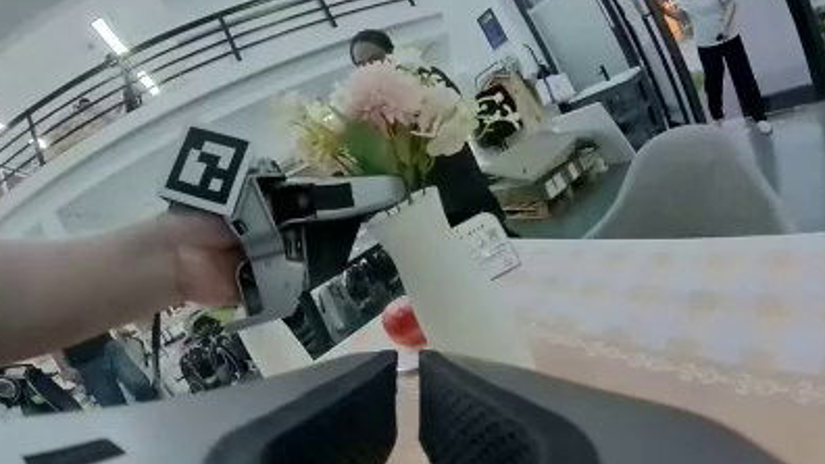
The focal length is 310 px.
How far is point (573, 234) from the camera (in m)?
2.170
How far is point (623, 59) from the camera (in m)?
2.675
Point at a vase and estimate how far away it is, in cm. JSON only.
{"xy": [444, 277], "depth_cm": 28.1}
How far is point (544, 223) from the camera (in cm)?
257.6
